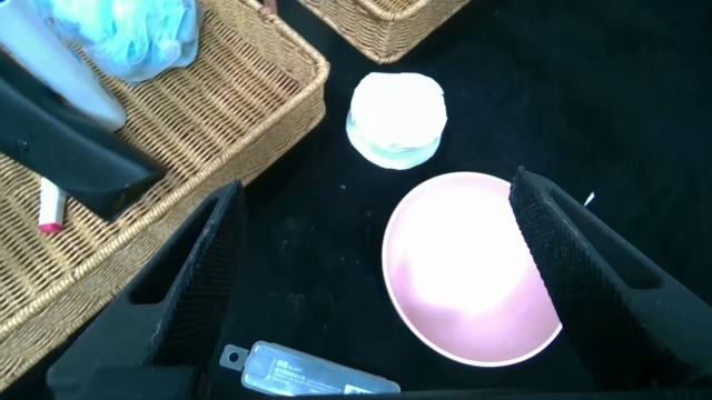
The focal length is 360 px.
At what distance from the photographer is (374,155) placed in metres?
0.362

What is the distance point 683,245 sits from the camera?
0.367m

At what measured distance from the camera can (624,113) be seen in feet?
1.389

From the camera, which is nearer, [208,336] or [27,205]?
[208,336]

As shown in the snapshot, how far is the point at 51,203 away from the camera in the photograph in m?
0.306

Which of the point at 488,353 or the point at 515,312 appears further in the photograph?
the point at 515,312

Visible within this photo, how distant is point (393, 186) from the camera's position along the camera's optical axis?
36.0 centimetres

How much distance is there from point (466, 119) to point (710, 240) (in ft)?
0.920

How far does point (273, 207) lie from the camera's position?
13.47 inches

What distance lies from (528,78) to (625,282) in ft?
1.367

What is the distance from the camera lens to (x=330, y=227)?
0.340 metres

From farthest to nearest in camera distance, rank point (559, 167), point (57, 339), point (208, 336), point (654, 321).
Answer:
point (559, 167) > point (57, 339) > point (208, 336) > point (654, 321)

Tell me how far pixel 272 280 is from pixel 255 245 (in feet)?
0.120

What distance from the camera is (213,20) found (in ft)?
1.312

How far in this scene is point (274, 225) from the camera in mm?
336

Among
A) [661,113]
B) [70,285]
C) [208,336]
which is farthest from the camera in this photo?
[661,113]

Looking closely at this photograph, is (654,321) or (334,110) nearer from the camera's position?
(654,321)

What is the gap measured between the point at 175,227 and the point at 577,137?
0.427 metres

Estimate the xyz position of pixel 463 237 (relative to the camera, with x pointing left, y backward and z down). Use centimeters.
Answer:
(-10.8, -33.8, 3.6)

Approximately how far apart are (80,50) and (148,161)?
0.526 ft

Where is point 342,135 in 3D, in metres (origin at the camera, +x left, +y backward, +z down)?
(0.007, -0.377, -0.067)

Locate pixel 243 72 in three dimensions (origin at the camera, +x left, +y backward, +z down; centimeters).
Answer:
(11.1, -37.7, -13.3)

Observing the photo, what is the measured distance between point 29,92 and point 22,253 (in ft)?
0.453
